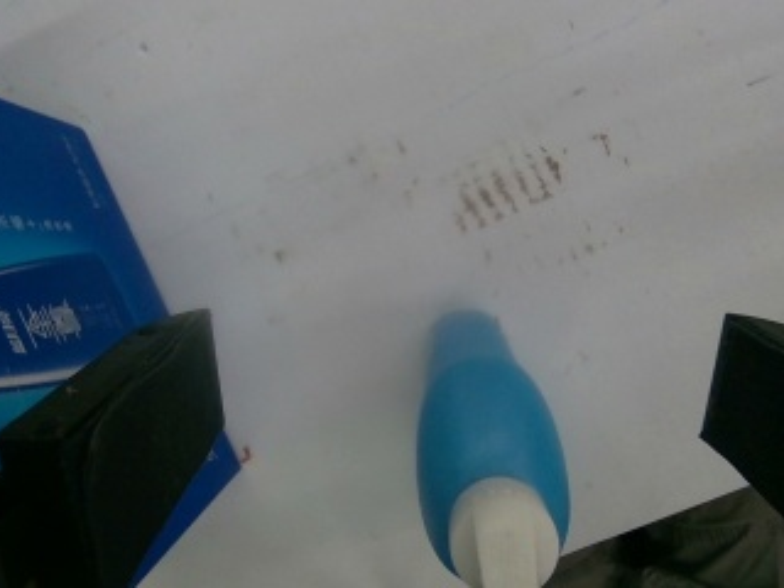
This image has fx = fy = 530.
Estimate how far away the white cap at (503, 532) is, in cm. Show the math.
Real span ≈ 3.0 cm
Opposite edges: (452, 532), (554, 532)
Span in the image = 554 - 452 = 102 px
Distance = focal length * real span / span in the image = 530 * 3.0 / 102 = 15.6 cm
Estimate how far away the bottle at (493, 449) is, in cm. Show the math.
Real span ≈ 5.0 cm
Opposite edges: (418, 455), (560, 444)
Span in the image = sqrt((560 - 418)^2 + (455 - 444)^2) = 142 px
Distance = focal length * real span / span in the image = 530 * 5.0 / 142 = 18.7 cm
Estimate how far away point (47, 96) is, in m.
0.339
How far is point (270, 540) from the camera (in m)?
0.364
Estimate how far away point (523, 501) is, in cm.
15.9
